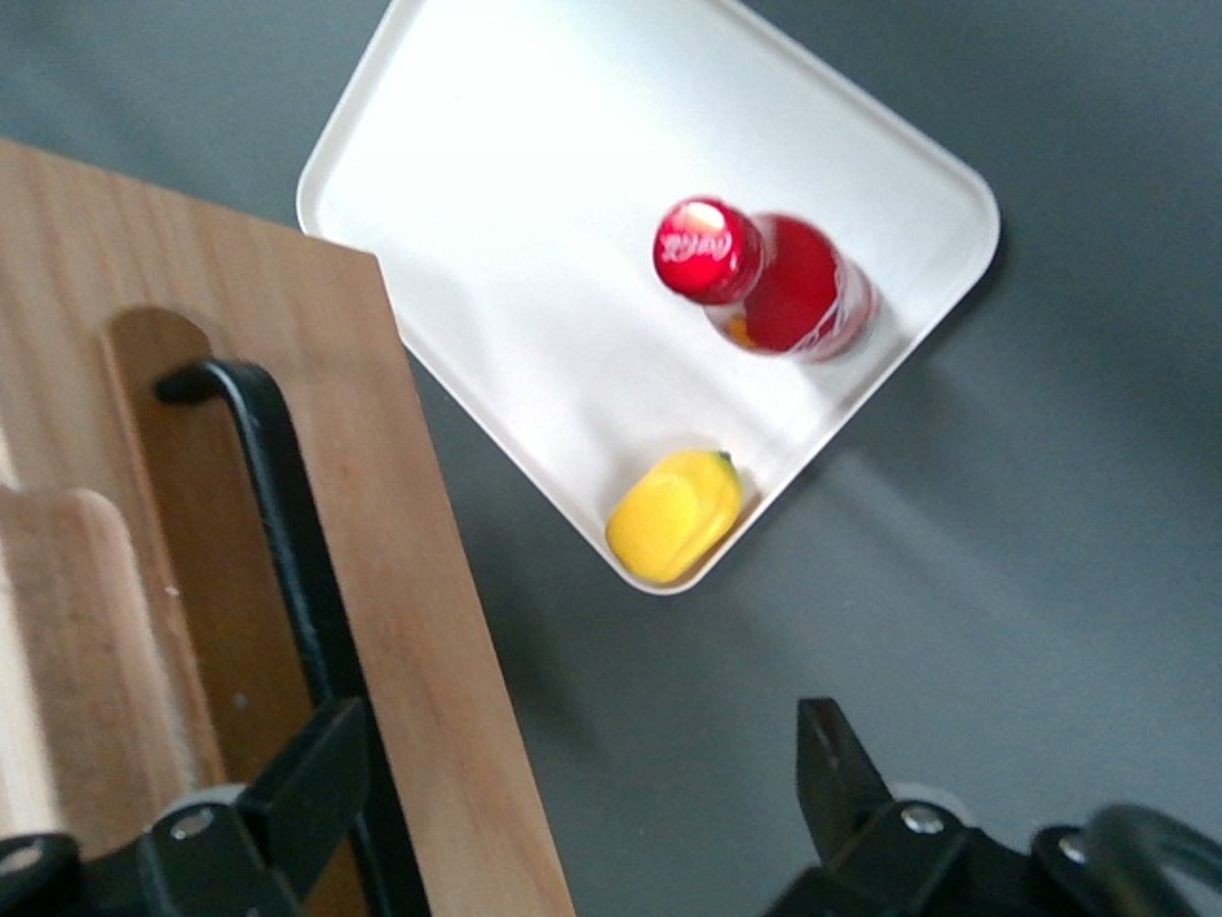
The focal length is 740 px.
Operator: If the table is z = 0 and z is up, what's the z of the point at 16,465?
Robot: 0.305 m
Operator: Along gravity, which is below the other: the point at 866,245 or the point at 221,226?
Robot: the point at 866,245
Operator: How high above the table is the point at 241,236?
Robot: 0.227 m
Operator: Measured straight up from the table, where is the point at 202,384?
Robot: 0.271 m
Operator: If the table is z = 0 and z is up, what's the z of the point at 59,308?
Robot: 0.287 m
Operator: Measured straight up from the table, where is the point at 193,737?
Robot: 0.292 m
